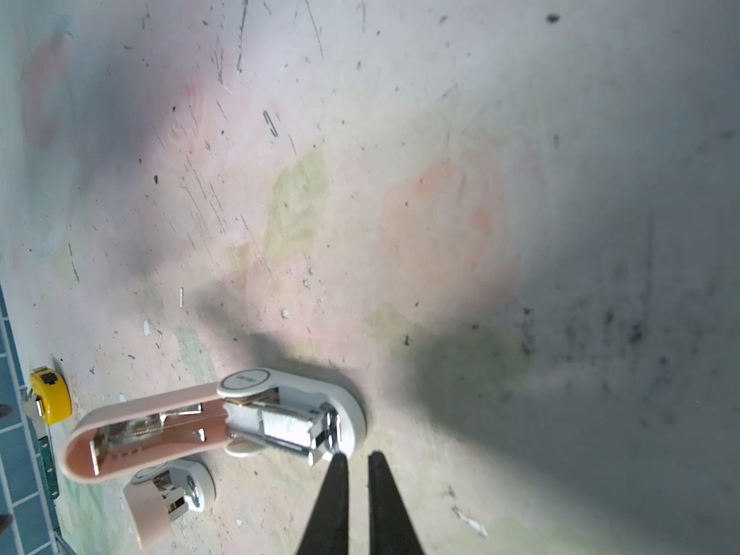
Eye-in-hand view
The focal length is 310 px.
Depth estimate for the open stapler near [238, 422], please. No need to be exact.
120 millimeters.
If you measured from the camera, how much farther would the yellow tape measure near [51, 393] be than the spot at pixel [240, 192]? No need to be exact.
200 millimeters.
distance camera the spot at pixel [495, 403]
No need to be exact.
93 millimeters.
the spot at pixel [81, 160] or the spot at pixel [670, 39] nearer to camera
The spot at pixel [670, 39].
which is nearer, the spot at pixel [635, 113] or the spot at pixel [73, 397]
The spot at pixel [635, 113].
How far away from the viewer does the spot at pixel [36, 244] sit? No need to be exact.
349 millimeters.
